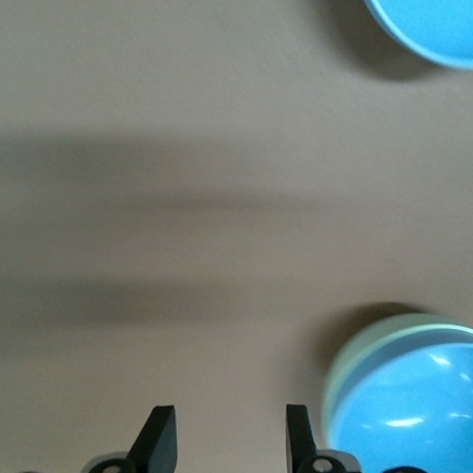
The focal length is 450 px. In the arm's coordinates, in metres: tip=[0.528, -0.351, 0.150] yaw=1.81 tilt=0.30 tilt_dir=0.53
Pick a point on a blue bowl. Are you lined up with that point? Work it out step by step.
Blue bowl: at (432, 415)
Spot straight below the gripper: (222, 266)
Gap right in the image ≈ 0.152 m
Gap up in the image ≈ -0.118 m
Image right, in the arm's axes = (cos(yaw), sin(yaw)) = (cos(1.81), sin(1.81)) = (-0.237, 0.972)
Image up, in the arm's axes = (-sin(yaw), cos(yaw)) = (-0.972, -0.237)
Move = gap right · image right + gap up · image up = 0.152 · (-0.237, 0.972) + (-0.118) · (-0.972, -0.237) = (0.079, 0.176) m
Target = tip + move = (0.528, -0.351) + (0.079, 0.176) = (0.607, -0.175) m
Distance to move = √(0.079² + 0.176²) = 0.193 m
Lined up (within 0.02 m)? 0.193 ≥ 0.02, so no
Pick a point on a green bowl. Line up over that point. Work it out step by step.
Green bowl: at (353, 364)
Spot straight below the gripper: (222, 266)
Gap right in the image ≈ 0.082 m
Gap up in the image ≈ -0.055 m
Image right, in the arm's axes = (cos(yaw), sin(yaw)) = (cos(1.81), sin(1.81)) = (-0.237, 0.972)
Image up, in the arm's axes = (-sin(yaw), cos(yaw)) = (-0.972, -0.237)
Move = gap right · image right + gap up · image up = 0.082 · (-0.237, 0.972) + (-0.055) · (-0.972, -0.237) = (0.034, 0.093) m
Target = tip + move = (0.528, -0.351) + (0.034, 0.093) = (0.562, -0.258) m
Distance to move = √(0.034² + 0.093²) = 0.099 m
Lined up to begin with (within 0.02 m)? 0.099 ≥ 0.02, so no
